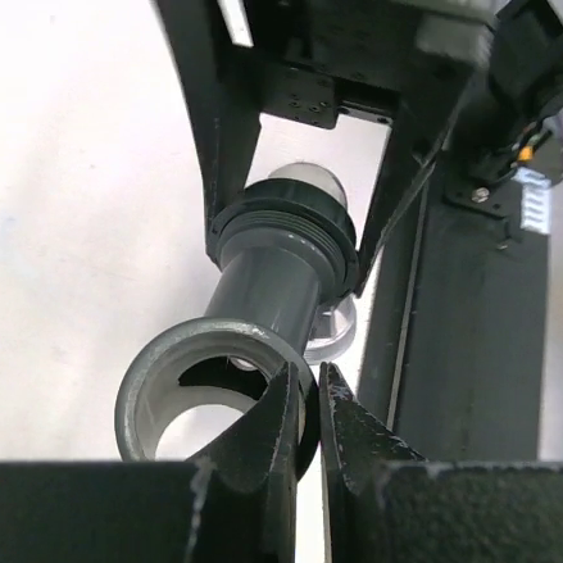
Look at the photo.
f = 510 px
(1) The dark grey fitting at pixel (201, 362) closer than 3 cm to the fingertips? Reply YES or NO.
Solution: NO
